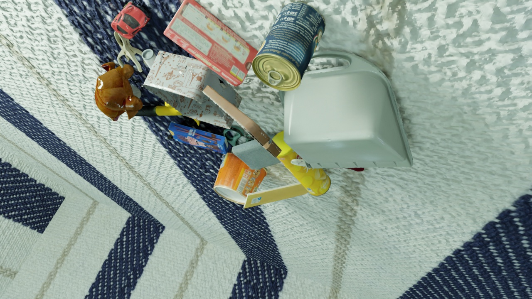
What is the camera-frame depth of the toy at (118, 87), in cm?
95.8
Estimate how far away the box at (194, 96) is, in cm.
75.2
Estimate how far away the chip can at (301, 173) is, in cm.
95.8
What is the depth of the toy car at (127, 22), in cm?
72.8
